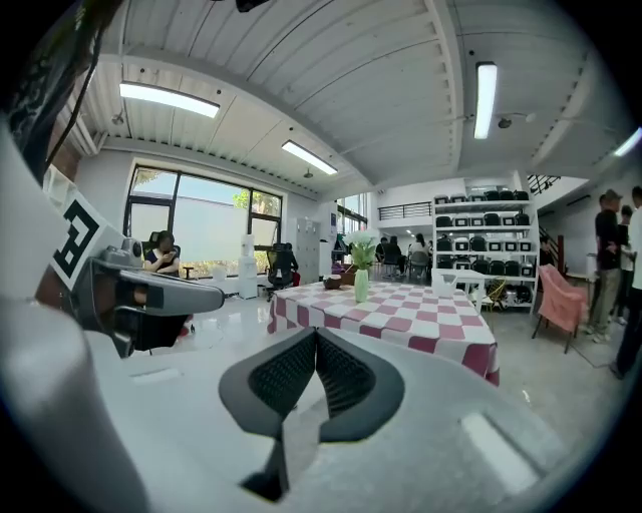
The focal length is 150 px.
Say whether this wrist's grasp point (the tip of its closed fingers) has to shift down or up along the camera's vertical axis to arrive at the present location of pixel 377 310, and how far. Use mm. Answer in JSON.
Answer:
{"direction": "down", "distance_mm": 139}

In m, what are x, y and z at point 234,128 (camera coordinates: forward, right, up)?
(1.764, -1.305, 1.927)

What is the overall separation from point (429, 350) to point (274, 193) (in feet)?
14.36

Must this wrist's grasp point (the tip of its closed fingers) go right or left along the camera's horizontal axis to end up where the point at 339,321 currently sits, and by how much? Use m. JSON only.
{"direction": "right", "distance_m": 0.072}

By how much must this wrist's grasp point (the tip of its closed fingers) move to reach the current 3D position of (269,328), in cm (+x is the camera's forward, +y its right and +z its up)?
(57.4, -23.5, -31.9)

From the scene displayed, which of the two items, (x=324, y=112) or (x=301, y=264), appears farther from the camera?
(x=301, y=264)

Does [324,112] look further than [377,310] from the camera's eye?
Yes

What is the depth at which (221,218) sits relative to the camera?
9.873 ft

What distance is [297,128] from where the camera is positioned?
1.75 m

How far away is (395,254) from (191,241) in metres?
4.79

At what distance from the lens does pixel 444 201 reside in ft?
7.38

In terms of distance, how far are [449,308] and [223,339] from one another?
201.6 cm

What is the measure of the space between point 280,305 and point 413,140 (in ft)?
10.14

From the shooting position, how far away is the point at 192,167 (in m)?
2.18

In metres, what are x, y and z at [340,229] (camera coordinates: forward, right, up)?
(5.687, 0.839, 0.877)

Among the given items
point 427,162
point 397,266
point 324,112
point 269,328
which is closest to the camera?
point 269,328

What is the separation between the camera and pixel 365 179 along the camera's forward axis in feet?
10.52

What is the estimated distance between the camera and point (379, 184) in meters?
3.40

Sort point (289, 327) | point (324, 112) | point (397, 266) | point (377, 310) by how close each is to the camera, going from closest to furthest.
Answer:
point (377, 310), point (289, 327), point (324, 112), point (397, 266)

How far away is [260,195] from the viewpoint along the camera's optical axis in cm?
367.1

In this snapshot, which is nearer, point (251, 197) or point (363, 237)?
point (363, 237)

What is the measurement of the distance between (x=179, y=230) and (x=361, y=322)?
357.9 centimetres

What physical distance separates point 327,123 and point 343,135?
0.37 m

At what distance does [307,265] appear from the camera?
390.2cm

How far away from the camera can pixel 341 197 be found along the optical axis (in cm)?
420.1

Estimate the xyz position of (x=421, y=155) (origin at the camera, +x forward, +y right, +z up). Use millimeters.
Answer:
(2315, 2020, 1903)

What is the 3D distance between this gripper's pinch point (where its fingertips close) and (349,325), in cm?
36.3
